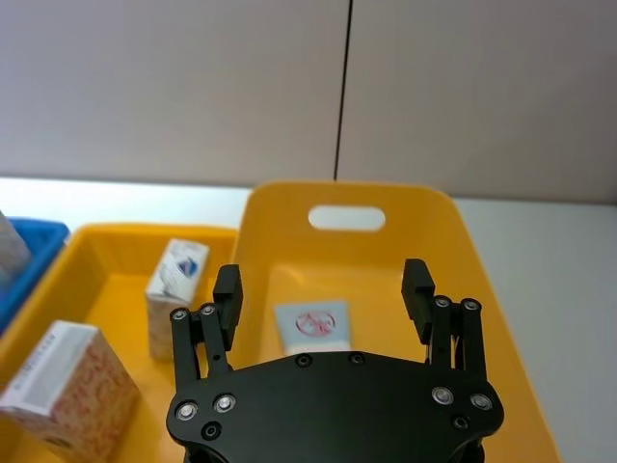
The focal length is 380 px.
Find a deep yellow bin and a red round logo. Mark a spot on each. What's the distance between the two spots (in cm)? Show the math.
Deep yellow bin: at (94, 284), depth ≈ 41.0 cm
Red round logo: at (311, 323), depth ≈ 38.2 cm
Gap in the image plane ≈ 23.9 cm
Depth gap = 41.0 − 38.2 = 2.8 cm
Distance = √(gap in the image plane² + depth gap²) = √(23.9² + 2.8²) = 24.1 cm
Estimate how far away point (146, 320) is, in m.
0.395
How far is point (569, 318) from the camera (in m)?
0.441
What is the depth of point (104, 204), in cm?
54.1
